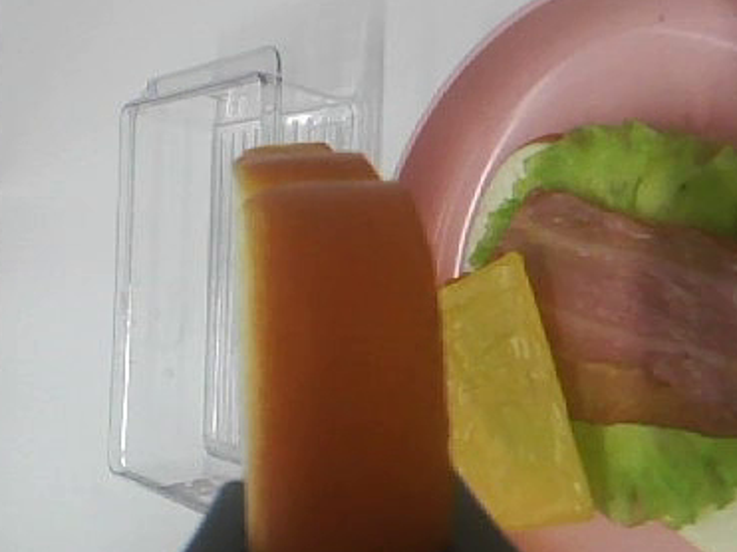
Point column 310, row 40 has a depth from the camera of 0.453 m.
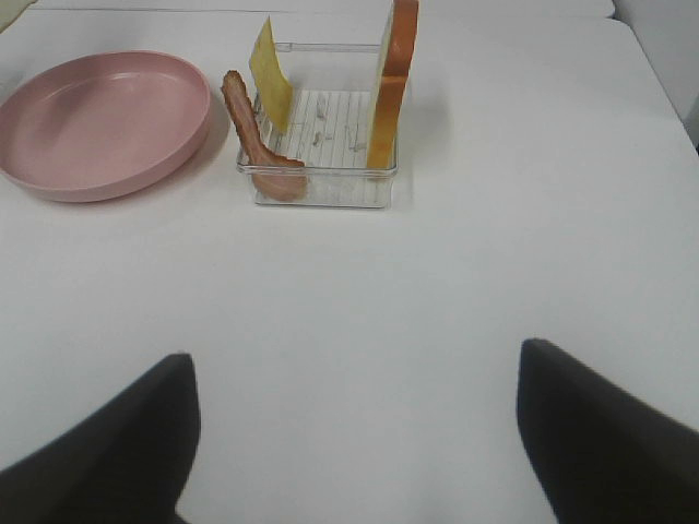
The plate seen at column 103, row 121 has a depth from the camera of 0.550 m.
